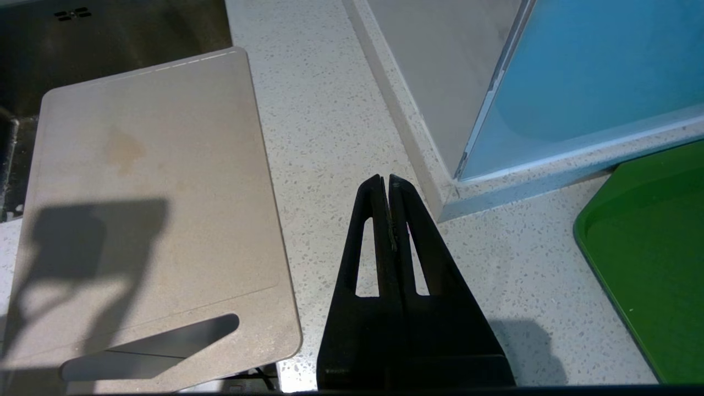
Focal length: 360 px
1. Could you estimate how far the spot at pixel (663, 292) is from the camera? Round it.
The spot at pixel (663, 292) sits about 30 centimeters away.
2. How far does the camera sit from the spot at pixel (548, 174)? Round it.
Depth: 32 centimeters.
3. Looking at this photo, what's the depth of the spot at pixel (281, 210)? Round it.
Close to 36 centimeters.
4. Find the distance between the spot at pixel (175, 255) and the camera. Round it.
Estimated at 34 centimeters.
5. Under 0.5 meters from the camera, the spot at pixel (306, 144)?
yep
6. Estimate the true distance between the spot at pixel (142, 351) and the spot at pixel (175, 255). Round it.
Roughly 9 centimeters in a straight line.
